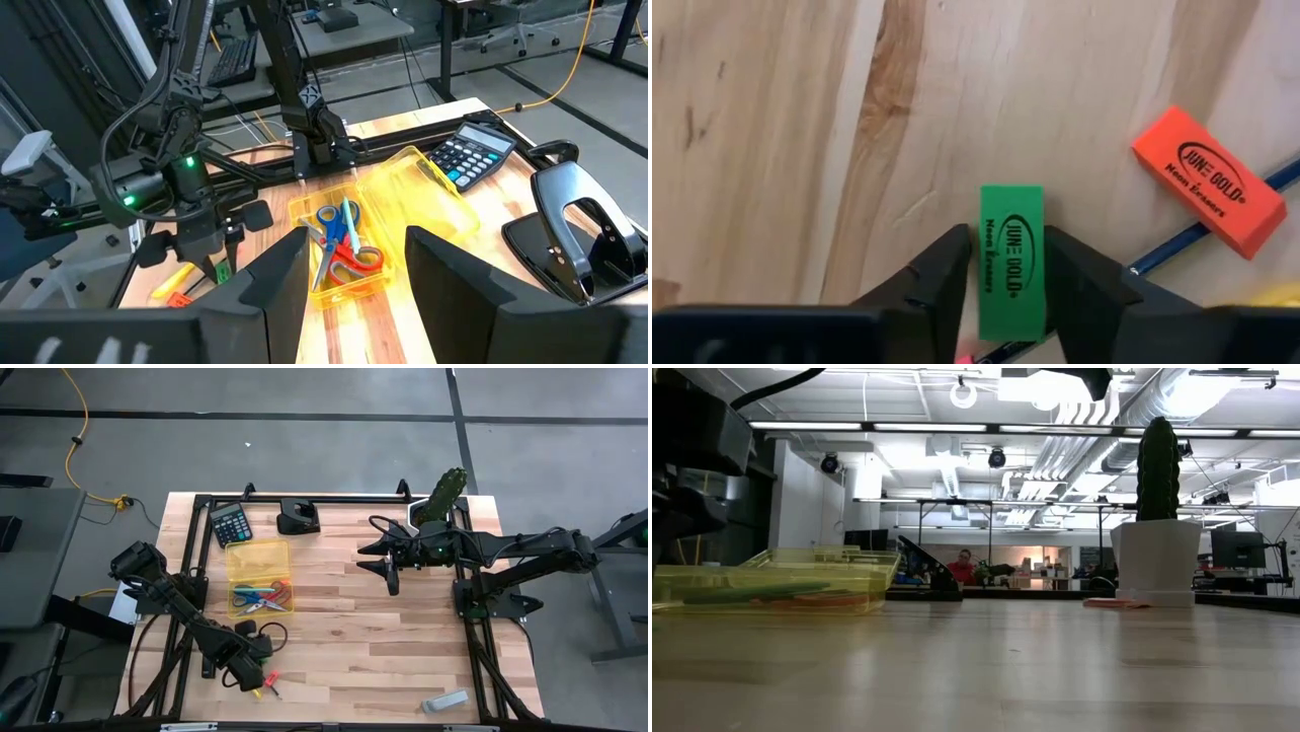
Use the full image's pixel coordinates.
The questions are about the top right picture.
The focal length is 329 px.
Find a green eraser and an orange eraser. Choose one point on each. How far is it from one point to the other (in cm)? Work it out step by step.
Green eraser: at (1011, 260), depth: about 9.6 cm
Orange eraser: at (1208, 182), depth: about 10.4 cm
Offset in the image plane: about 6.8 cm
Depth offset = 10.4 - 9.6 = 0.8 cm
Straight-line distance = sqrt(offset in the image plane^2 + depth offset^2) = sqrt(6.8^2 + 0.8^2) = 6.8 cm
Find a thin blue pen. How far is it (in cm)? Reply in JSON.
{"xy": [1200, 235], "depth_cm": 11.1}
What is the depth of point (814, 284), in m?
0.113
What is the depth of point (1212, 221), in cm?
10.3
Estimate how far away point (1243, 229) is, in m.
0.101
